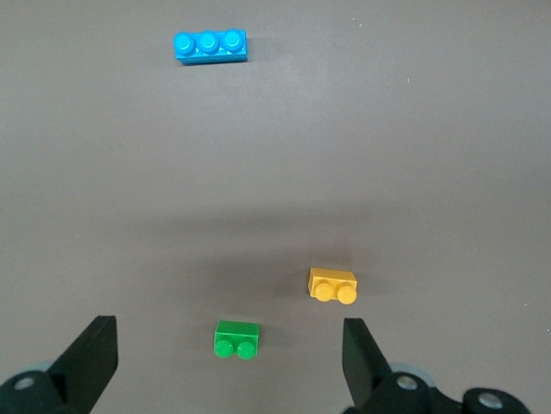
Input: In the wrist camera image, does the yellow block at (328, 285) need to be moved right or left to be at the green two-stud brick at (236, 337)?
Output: left
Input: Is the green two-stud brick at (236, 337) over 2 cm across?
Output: yes
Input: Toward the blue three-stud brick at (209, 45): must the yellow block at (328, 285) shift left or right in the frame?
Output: left
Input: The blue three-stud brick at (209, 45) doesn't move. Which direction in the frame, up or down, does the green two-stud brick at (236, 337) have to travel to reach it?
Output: up
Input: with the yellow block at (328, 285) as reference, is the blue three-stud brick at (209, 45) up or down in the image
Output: up
